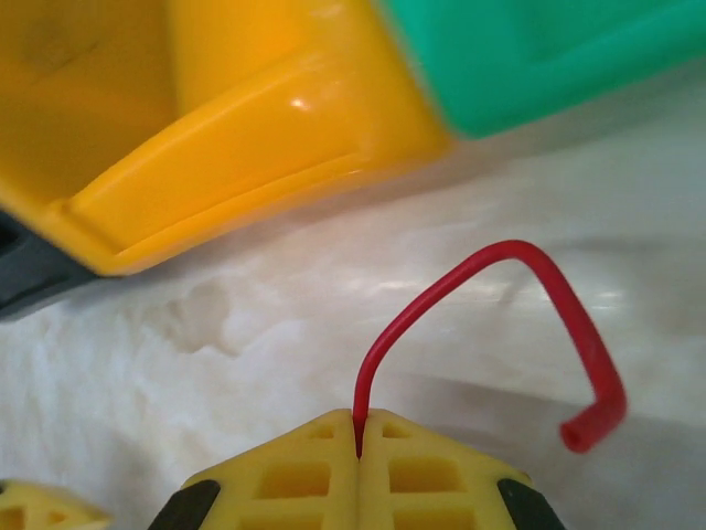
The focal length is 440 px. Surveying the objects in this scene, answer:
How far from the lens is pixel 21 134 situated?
12.0 cm

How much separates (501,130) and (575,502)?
0.252 ft

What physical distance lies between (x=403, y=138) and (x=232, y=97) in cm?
3.4

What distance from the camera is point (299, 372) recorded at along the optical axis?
134 millimetres

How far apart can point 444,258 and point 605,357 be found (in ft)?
0.131

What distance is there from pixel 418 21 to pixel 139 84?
130 mm

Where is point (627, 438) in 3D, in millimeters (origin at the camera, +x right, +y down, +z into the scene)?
(54, 33, 84)

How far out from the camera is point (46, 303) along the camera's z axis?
0.181 meters

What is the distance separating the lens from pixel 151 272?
7.19 inches

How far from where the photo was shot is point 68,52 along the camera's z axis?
0.135 m

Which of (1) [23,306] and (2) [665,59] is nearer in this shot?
(2) [665,59]

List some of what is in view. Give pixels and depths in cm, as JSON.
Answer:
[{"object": "orange bin", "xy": [221, 145], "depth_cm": 9.0}]

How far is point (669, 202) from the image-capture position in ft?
0.262

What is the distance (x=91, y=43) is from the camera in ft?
0.463

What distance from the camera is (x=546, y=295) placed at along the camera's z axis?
93 millimetres

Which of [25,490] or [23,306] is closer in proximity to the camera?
[25,490]

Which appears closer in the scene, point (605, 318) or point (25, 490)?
point (605, 318)

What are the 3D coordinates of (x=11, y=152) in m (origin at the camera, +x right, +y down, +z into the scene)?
(-0.094, -0.032, 0.118)
